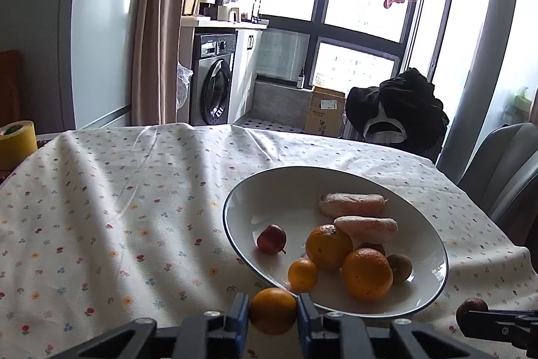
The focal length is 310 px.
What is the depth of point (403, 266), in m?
0.248
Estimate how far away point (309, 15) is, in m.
2.267
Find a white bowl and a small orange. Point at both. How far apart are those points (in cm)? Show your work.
White bowl: pixel (424, 241), depth ≈ 27.9 cm
Small orange: pixel (272, 310), depth ≈ 13.2 cm
Offset across the image ≈ 15.0 cm
Depth offset = 27.9 - 13.2 = 14.7 cm
Distance = sqrt(offset across the image^2 + depth offset^2) = sqrt(15.0^2 + 14.7^2) = 21.0 cm
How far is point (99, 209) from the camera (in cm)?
26.4
